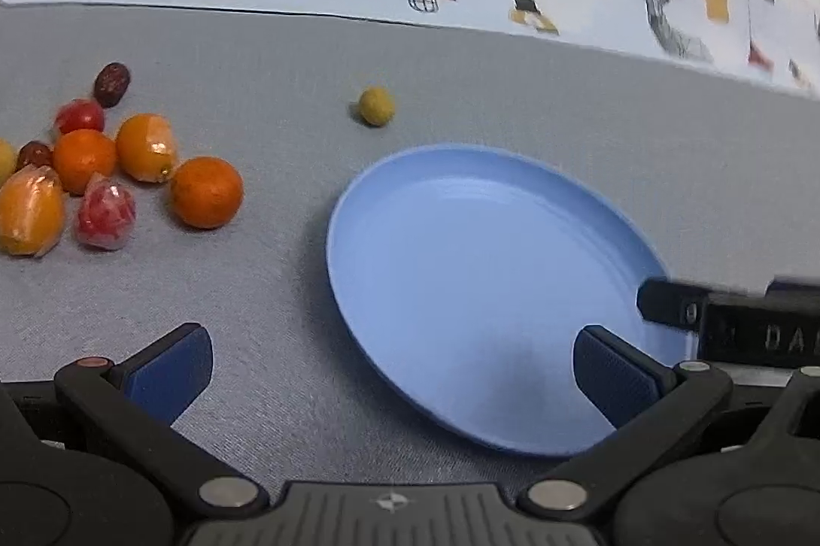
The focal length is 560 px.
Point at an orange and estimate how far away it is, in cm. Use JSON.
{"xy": [206, 189], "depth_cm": 26.1}
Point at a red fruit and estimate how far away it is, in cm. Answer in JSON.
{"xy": [84, 113], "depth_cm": 27.8}
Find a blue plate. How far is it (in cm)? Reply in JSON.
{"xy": [469, 260], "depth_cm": 29.8}
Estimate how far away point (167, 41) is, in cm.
39.8
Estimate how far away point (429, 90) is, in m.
0.437
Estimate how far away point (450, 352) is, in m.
0.249
